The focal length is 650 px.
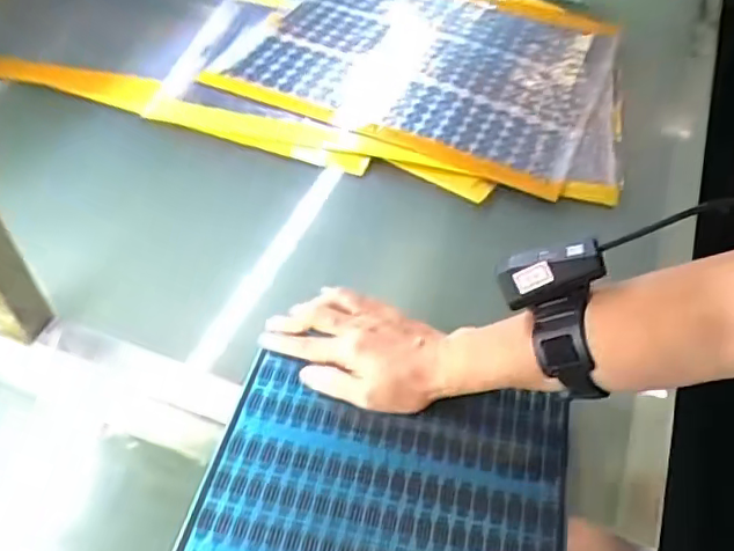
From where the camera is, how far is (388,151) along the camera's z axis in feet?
2.345

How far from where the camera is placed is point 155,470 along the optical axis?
0.476 meters

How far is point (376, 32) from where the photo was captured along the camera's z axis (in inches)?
36.20

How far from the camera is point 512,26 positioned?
3.049 feet

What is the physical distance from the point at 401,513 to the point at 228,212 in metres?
0.443

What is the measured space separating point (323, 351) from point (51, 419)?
0.687 feet

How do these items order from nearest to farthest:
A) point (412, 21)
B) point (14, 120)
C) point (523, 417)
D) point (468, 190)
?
point (523, 417) < point (468, 190) < point (14, 120) < point (412, 21)

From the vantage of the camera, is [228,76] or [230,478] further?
[228,76]

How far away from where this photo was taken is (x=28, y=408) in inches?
19.95

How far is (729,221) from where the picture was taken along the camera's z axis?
1.344 meters

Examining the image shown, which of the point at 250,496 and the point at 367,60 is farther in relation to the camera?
the point at 367,60

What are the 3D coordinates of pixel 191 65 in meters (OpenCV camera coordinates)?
(-0.216, -0.260, 0.825)

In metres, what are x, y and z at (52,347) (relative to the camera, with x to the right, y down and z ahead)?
(-0.255, 0.059, 0.543)

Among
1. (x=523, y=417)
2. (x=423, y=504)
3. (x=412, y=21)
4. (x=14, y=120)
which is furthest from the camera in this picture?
(x=412, y=21)

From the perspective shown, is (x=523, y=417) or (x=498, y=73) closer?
(x=523, y=417)

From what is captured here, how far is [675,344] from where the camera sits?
0.394 m

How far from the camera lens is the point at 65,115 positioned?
0.789 meters

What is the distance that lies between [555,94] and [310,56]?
313 millimetres

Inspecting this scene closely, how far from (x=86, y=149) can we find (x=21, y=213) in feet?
0.347

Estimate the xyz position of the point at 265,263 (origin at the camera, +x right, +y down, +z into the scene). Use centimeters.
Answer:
(-12.3, -1.5, 80.2)

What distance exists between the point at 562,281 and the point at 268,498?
253 millimetres

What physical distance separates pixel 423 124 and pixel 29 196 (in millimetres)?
460

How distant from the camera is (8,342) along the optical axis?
54.2cm
